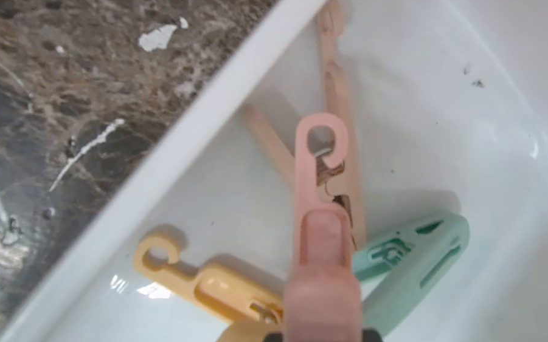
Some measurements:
Is the pale pink clothespin at (338, 88) more in the foreground than the surface at (505, 121)? True or false?
true
Is the teal clothespin at (410, 263) more in the foreground than the surface at (46, 20)? True or false?
false
Is the surface at (379, 248) more in the foreground than the surface at (169, 172)? True or false?
false
What's the distance to the surface at (186, 17) from the camera position? A rough figure will do. Tell me briefly.
Its depth is about 0.12 m.
